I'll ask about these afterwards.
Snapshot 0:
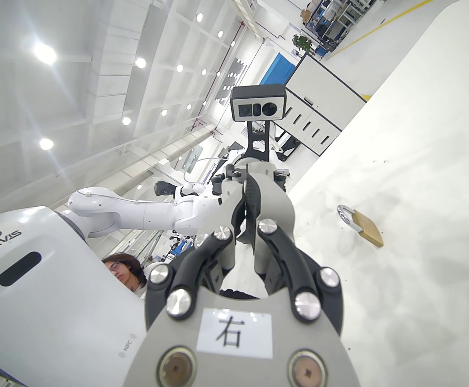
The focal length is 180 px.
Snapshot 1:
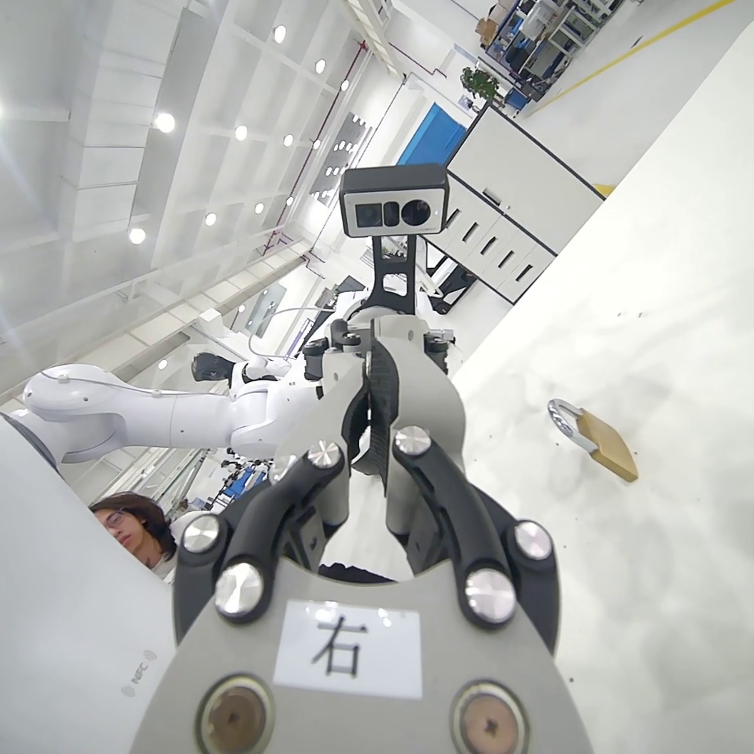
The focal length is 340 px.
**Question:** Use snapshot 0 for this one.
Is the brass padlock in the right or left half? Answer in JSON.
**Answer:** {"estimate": "right"}

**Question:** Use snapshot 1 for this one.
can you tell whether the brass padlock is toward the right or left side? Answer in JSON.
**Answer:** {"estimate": "right"}

